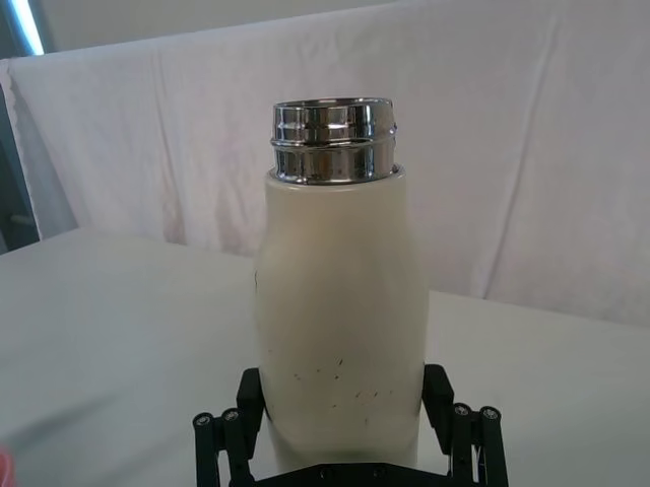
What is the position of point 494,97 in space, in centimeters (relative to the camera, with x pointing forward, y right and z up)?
(41.2, 17.2, 15.8)

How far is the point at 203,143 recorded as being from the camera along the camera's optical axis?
632 millimetres

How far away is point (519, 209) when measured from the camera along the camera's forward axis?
439 millimetres

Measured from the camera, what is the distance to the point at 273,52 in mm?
519

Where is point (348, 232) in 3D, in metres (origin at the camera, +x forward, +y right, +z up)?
(0.125, 0.006, 0.005)

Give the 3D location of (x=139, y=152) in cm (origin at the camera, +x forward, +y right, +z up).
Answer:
(70.7, -33.6, 17.3)

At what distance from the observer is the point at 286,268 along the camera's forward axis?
0.432 feet

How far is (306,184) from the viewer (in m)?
0.126

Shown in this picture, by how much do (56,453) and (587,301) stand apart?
51.9 cm

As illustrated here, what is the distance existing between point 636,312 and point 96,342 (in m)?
0.573

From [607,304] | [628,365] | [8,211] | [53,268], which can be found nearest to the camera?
[628,365]

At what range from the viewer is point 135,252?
641 millimetres

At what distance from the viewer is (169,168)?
0.689m

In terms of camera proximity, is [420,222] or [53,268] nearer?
[420,222]

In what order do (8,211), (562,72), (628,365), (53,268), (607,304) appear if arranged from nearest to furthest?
(628,365) < (562,72) < (607,304) < (53,268) < (8,211)

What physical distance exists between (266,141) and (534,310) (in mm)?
408

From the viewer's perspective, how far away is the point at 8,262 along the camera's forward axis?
632 mm

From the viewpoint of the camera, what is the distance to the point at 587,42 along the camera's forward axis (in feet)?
1.192

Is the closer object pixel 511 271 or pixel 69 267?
pixel 511 271

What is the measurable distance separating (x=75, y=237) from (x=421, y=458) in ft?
2.344

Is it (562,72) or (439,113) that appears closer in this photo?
(562,72)

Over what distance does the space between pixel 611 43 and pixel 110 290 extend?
2.009 feet

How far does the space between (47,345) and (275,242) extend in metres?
0.402
